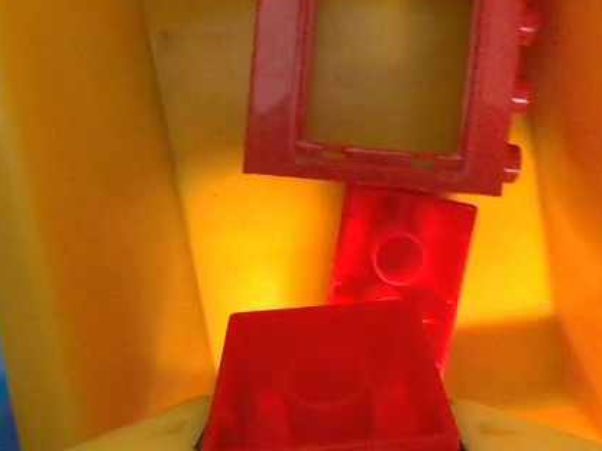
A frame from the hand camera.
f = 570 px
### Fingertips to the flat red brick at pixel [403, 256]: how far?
5.1 centimeters

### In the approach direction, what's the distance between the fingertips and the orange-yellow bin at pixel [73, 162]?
2.2 centimeters

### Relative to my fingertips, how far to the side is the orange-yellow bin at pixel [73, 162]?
left: 4.5 centimeters

